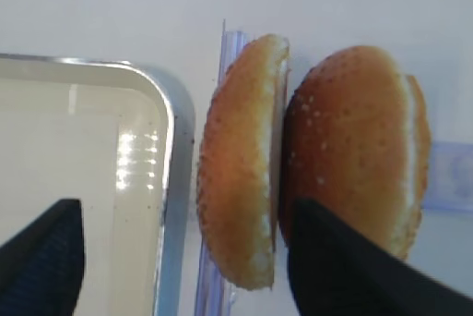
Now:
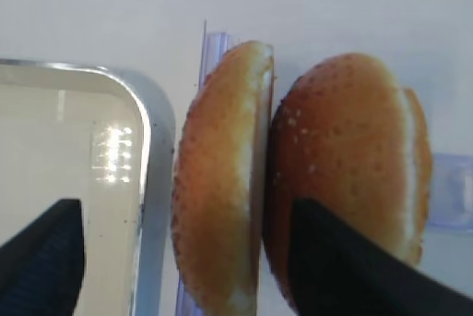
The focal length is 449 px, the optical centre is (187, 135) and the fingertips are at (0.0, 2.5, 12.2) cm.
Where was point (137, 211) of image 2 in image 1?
[161, 196]
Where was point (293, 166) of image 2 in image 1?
[307, 145]
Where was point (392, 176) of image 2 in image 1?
[394, 150]
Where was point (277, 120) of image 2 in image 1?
[292, 107]
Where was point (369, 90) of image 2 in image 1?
[374, 76]
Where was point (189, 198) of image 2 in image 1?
[215, 172]
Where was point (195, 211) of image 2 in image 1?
[220, 182]
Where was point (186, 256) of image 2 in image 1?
[212, 224]
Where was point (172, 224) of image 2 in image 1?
[199, 198]
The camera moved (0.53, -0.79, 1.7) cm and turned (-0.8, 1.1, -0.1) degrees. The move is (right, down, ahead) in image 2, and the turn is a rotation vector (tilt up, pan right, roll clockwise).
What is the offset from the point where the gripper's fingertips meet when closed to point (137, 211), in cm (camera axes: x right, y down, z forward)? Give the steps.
Match in image 1: (161, 196)
Lens distortion: small
With the camera's turn undone = (161, 196) rotated by (0.8, -1.1, 0.1) degrees = (152, 190)
Parallax in y = 190 - 211 = -21 px
Pixels from centre = 190 - 135 = 55 px
Depth = (focal length * move down - pixels from centre * move ahead) / parallax = (449 * (-0.79) - 55 * 1.7) / (-21) = (-354.71 - 93.5) / (-21) = -448.21 / (-21) = 21.3 cm
Right of the camera = (x - centre x) * depth / focal length = (137 - 187) * 21.3 / 449 = -2.4 cm
Down from the camera = (y - centre y) * depth / focal length = (211 - 135) * 21.3 / 449 = 3.6 cm
Offset = (right, down, depth) - fingertips = (-2.4, 3.6, 21.3) - (0.0, 2.5, 12.2) = (-2.4, 1.1, 9.1) cm
Between the fingers? no
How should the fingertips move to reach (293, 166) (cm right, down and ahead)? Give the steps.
Match in image 1: (307, 145)
Lens distortion: small
With the camera's turn undone = (307, 145) rotated by (0.8, -1.1, 0.1) degrees = (298, 139)
Parallax in y = 139 - 166 = -27 px
Pixels from centre = 139 - 135 = 4 px
Depth = (focal length * move down - pixels from centre * move ahead) / parallax = (449 * (-0.79) - 4 * 1.7) / (-27) = (-354.71 - 6.8) / (-27) = -361.51 / (-27) = 13.4 cm
Right of the camera = (x - centre x) * depth / focal length = (293 - 187) * 13.4 / 449 = 3.2 cm
Down from the camera = (y - centre y) * depth / focal length = (166 - 135) * 13.4 / 449 = 0.9 cm
Offset = (right, down, depth) - fingertips = (3.2, 0.9, 13.4) - (0.0, 2.5, 12.2) = (3.2, -1.6, 1.2) cm
Between the fingers? no
